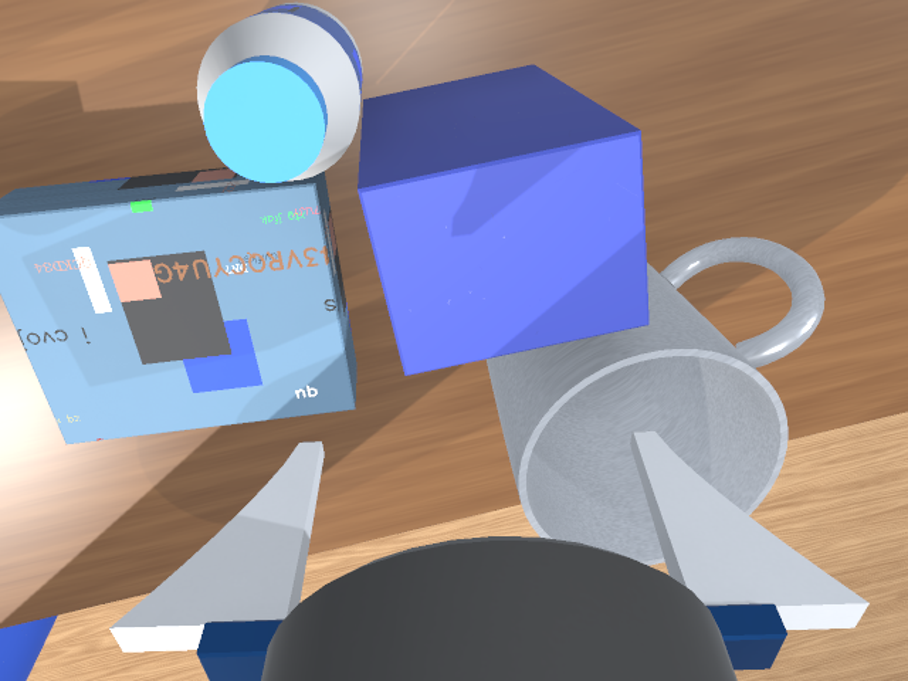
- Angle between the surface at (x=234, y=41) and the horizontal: 63 degrees
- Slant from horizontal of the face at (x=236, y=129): 0 degrees
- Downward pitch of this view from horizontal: 61 degrees
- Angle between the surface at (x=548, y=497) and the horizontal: 89 degrees
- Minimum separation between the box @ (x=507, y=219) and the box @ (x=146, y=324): 2.2 cm
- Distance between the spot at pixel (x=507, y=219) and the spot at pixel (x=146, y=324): 16.6 cm
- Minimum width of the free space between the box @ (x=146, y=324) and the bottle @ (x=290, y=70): 1.1 cm
